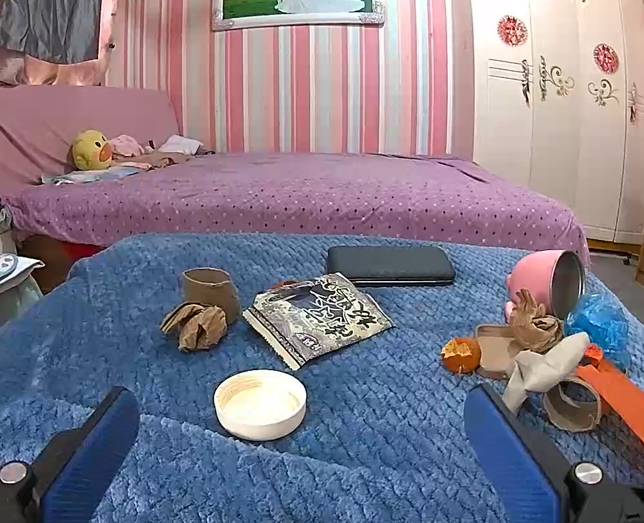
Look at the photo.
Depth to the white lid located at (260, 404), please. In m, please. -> Its depth is about 0.255 m.
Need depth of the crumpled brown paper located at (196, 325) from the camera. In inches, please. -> The camera is 12.5 in from the crumpled brown paper located at (196, 325).
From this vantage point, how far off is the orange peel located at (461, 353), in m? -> Its depth is about 0.289 m.
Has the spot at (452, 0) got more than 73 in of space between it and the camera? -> Yep
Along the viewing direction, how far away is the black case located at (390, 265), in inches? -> Approximately 18.8 in.
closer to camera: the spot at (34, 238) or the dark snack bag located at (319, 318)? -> The dark snack bag located at (319, 318) is the nearer one.
